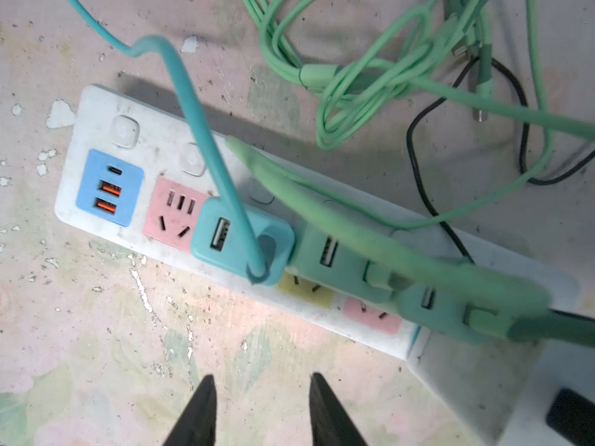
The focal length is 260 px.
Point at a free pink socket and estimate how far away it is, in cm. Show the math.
Location: (175, 204)
Edge pixels: (164, 243), (183, 185)
Size in the image = √((183 - 164)² + (243 - 185)²) = 61 px
Physical size ≈ 3.4 cm
Distance from the camera = focal length · physical size / size in the image = 260 · 3.4 / 61 = 14.5 cm
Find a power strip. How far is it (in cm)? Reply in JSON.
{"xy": [147, 142], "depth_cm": 14.6}
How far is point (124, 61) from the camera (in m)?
0.172
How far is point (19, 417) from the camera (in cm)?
20.5
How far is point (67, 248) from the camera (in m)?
0.188
